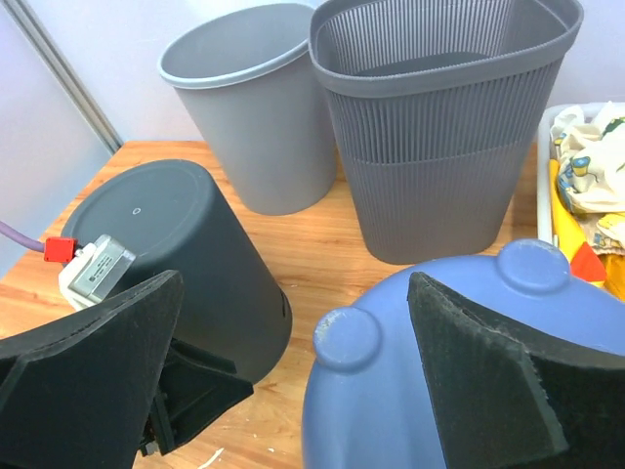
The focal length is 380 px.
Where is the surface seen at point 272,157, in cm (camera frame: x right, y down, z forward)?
(-5.5, -11.1, 56.6)

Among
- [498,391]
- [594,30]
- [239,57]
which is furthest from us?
[239,57]

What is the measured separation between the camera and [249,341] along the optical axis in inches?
16.97

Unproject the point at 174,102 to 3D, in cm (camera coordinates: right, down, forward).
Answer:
(-29.8, -28.6, 83.0)

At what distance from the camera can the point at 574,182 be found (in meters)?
0.41

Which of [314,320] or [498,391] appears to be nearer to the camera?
[498,391]

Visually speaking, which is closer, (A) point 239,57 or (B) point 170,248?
(B) point 170,248

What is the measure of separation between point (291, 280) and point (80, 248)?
12.88 inches

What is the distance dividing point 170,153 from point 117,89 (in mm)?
180

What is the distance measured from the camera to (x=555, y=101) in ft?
1.97

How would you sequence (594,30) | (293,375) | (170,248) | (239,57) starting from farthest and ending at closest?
1. (239,57)
2. (594,30)
3. (293,375)
4. (170,248)

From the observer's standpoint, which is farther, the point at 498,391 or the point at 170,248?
the point at 170,248

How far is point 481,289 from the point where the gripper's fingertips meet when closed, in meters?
0.12

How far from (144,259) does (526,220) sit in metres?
0.52

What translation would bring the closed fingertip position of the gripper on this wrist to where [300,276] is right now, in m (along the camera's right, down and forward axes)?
(-0.008, 0.047, 0.426)

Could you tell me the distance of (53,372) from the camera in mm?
76

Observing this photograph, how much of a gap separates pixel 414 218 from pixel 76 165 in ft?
2.69

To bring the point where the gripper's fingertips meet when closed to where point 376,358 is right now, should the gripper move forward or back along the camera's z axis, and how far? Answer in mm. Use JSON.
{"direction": "forward", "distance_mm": 45}

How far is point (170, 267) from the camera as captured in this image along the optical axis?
0.32 metres

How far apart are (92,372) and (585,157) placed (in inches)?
18.22

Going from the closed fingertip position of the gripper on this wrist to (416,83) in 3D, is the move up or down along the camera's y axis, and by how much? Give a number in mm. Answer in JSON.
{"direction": "up", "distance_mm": 144}

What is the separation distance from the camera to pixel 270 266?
0.60 meters

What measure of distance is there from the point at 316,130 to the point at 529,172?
35.2cm

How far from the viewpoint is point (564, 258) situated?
0.664ft

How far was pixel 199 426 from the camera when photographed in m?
0.29

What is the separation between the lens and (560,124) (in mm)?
533

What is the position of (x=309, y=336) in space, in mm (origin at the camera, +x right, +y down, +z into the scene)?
(-1, 139, 507)
